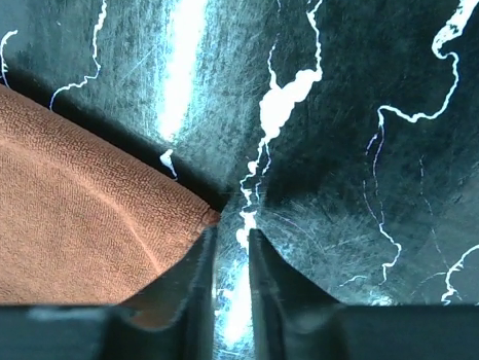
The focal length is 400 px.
From the tips of the fingers, how far is it to the brown towel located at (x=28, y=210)?
1. 188 millimetres
2. 109 millimetres
Answer: 2. 109 millimetres
